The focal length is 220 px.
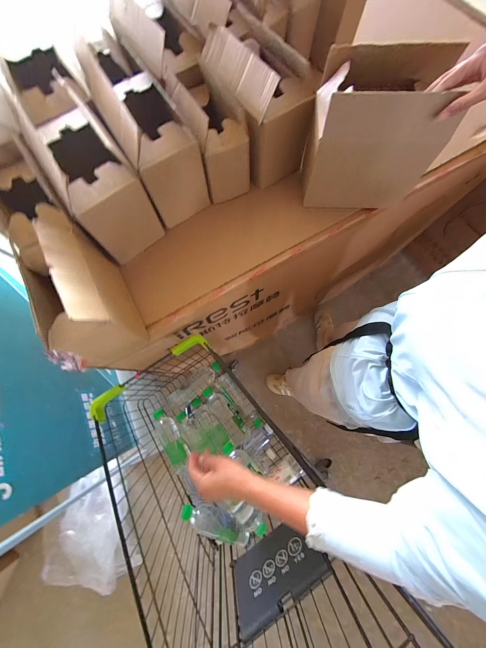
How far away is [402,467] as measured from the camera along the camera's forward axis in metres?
1.09

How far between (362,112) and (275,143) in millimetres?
190

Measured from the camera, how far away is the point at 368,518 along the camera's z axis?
0.29 m

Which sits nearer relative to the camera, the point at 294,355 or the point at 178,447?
the point at 178,447

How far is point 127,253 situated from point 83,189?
13.6 cm

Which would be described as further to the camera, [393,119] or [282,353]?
[282,353]

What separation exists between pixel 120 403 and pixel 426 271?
1697 millimetres

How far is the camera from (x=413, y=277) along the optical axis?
1.31m

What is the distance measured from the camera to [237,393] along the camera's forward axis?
0.76 meters

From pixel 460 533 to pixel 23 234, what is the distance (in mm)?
673

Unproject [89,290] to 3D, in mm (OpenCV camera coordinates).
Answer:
(-243, -54, 354)

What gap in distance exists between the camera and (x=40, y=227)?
1.136ft

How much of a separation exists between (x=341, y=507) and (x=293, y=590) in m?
0.35

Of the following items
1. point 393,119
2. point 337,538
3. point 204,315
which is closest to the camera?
point 337,538

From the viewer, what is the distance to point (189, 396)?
0.74 metres

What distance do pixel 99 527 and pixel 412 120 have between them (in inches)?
64.16

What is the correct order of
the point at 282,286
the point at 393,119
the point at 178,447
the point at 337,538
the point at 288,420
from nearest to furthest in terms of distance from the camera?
the point at 337,538, the point at 393,119, the point at 282,286, the point at 178,447, the point at 288,420

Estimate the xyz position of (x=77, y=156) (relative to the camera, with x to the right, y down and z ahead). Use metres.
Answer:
(-0.354, -0.360, 0.479)

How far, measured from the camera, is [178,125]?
16.48 inches

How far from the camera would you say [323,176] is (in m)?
0.47

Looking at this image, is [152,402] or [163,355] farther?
[152,402]

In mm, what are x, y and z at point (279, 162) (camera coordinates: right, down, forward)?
(88, -394, 542)

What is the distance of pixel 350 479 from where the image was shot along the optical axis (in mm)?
1076
